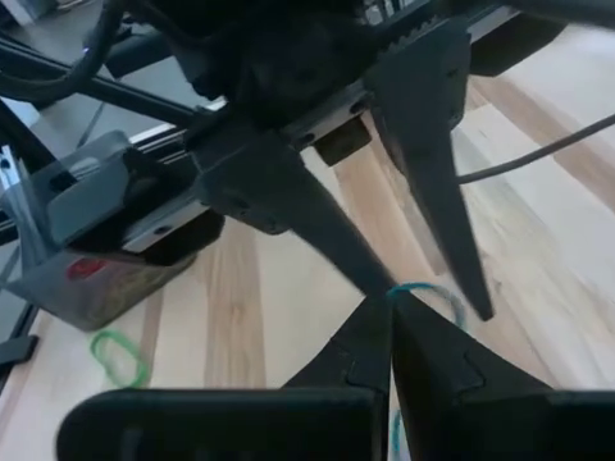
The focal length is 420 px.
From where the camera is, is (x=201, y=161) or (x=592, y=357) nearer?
(x=201, y=161)

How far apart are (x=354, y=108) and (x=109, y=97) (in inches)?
16.20

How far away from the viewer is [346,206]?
0.376m

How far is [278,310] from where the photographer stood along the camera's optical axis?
12.55 inches

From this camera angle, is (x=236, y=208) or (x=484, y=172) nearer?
(x=236, y=208)

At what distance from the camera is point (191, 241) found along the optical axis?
0.571 ft

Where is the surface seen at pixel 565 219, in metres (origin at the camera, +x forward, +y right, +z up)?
(0.278, 0.184, 0.008)

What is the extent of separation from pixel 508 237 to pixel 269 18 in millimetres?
236

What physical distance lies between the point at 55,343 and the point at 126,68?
0.723 meters

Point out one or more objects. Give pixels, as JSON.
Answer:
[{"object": "thin teal band", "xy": [415, 295]}]

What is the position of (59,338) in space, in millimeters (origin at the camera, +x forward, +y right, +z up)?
(390, -219, -96)

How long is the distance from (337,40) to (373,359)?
0.313ft

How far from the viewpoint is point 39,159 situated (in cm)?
50.0

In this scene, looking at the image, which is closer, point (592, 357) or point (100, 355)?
point (592, 357)

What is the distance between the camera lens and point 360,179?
0.397 m

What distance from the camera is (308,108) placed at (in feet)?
0.445

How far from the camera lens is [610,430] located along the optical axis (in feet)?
0.108

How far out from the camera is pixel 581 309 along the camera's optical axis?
0.230m
